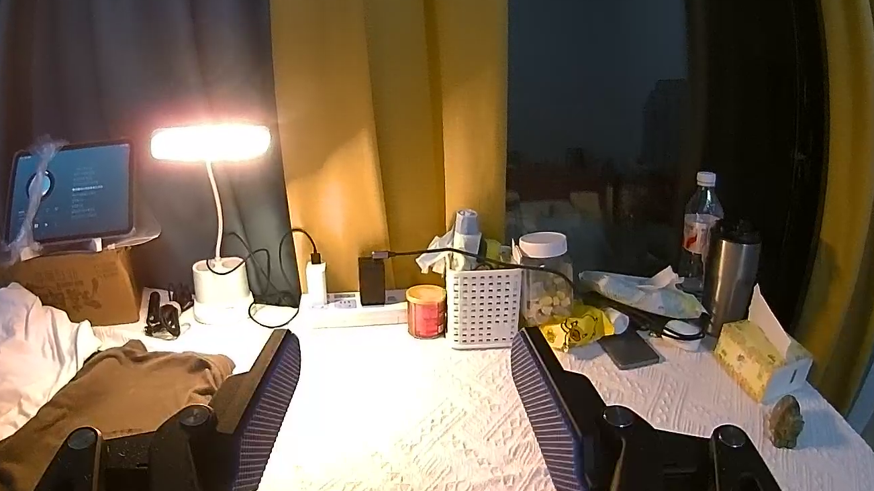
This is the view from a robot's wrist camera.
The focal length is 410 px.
Of the white basket and the lamp, the one nearer the lens is the white basket.
The estimated width of the white basket is 95 millimeters.
The direct distance between the white basket near column 483, row 300 and the lamp near column 222, row 288 works out to 412 millimeters.
